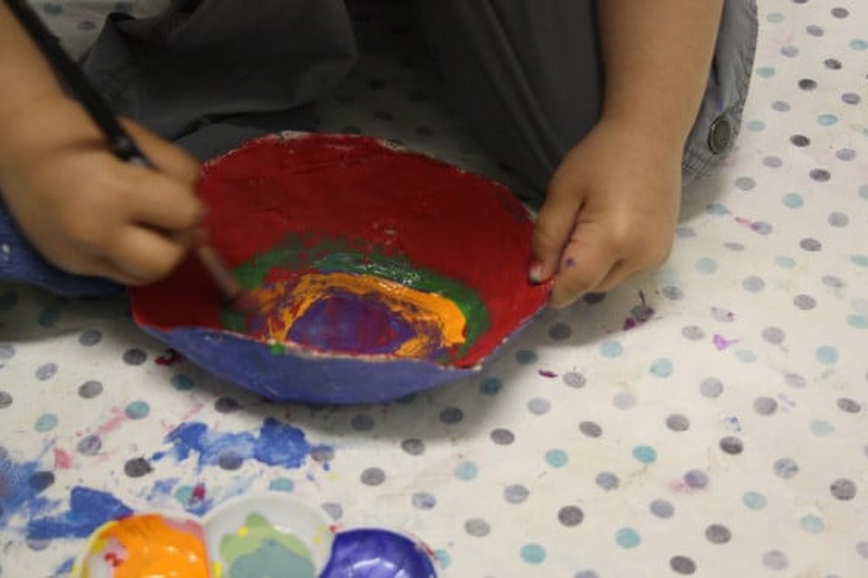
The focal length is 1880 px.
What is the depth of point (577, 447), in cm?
85.4
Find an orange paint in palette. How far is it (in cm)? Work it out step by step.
Location: (148, 549)
Edges: (90, 552), (203, 547)
Apparent size = sqrt((203 - 90)^2 + (552 - 547)^2) = 113 px
Real size: about 4.8 cm
Depth = focal length * real size / apparent size = 1880 * 4.8 / 113 = 79.9 cm
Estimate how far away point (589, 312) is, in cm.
91.3
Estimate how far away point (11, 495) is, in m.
0.820
